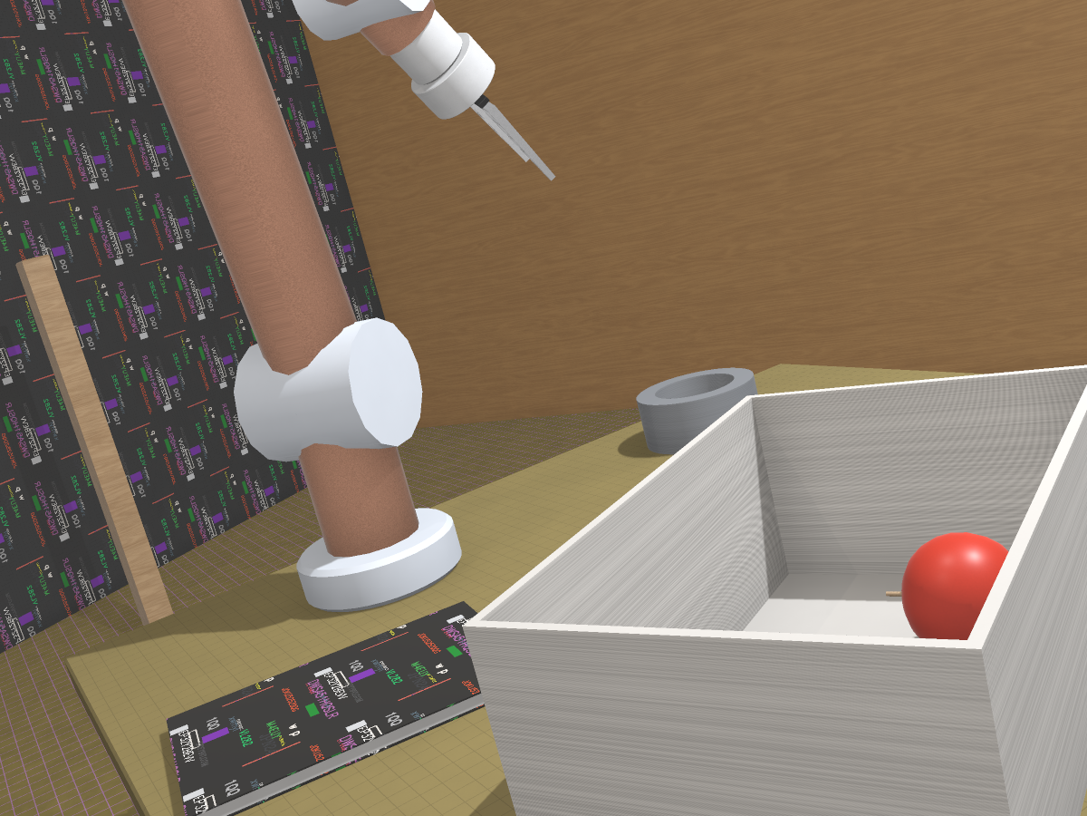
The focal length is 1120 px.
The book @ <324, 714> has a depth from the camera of 0.66 meters.
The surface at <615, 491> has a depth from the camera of 0.96 meters.
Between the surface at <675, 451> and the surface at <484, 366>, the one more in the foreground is the surface at <675, 451>.
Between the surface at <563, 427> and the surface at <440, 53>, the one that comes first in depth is the surface at <440, 53>.
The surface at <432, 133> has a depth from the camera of 4.52 meters.
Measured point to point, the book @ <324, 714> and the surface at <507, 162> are 3.89 meters apart.
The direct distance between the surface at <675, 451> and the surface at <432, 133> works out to 3.72 meters.
